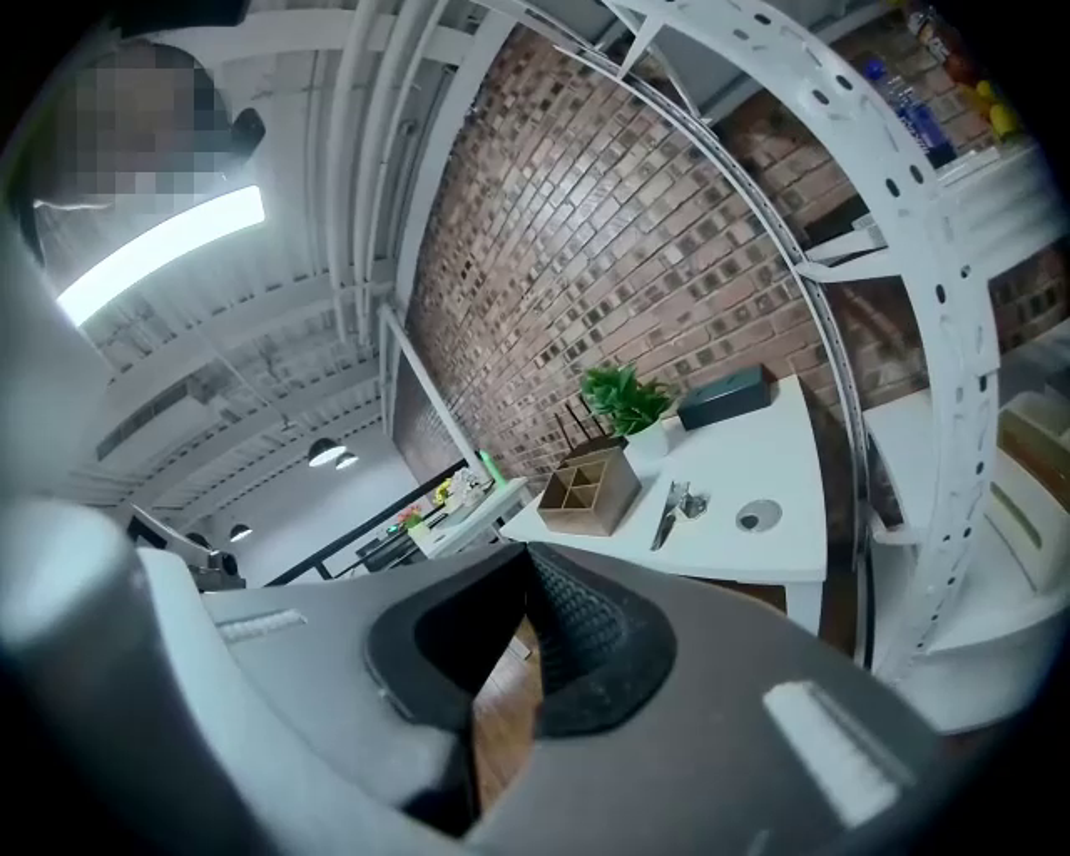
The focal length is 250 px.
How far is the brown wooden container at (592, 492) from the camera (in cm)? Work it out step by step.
Real span ≈ 21.8 cm
Opposite edges: (563, 532), (619, 448)
Span in the image = √((619 - 563)² + (532 - 448)²) = 101 px
Distance from the camera = focal length × real span / span in the image = 250 × 21.8 / 101 = 54.0 cm
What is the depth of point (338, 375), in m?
2.963
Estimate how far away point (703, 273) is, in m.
0.548
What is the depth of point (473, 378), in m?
1.663
